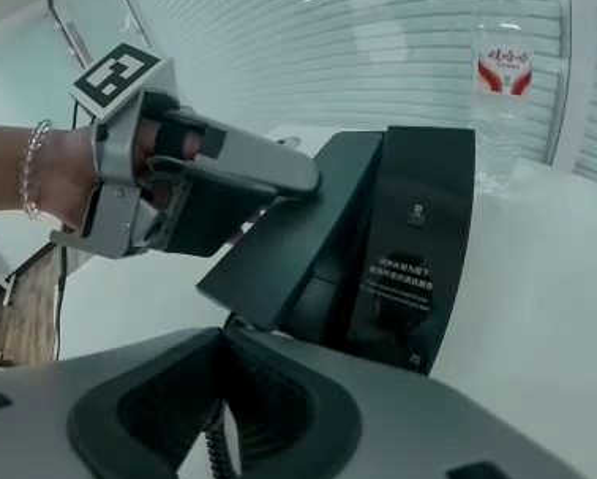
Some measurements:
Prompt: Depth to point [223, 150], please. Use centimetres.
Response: 12.9 cm

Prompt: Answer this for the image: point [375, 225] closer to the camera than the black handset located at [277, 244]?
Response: nope

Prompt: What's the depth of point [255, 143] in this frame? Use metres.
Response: 0.133 m

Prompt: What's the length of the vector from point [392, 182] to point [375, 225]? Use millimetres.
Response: 36 mm

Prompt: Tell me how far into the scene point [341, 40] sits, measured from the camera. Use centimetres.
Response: 34.8 cm

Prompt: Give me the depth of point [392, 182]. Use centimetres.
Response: 17.7 cm

